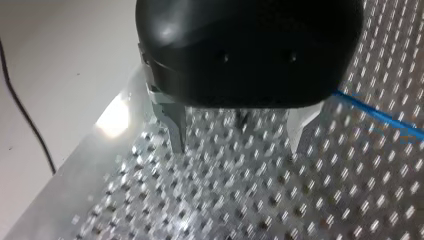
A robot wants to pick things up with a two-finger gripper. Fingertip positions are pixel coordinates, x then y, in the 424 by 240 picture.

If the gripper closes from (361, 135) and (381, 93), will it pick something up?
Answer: Yes

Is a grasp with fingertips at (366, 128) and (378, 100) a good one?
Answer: Yes

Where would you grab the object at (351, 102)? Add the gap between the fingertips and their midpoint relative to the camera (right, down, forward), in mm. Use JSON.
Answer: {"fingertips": [[361, 124], [374, 101]], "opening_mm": 29, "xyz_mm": [132, -14, 264]}

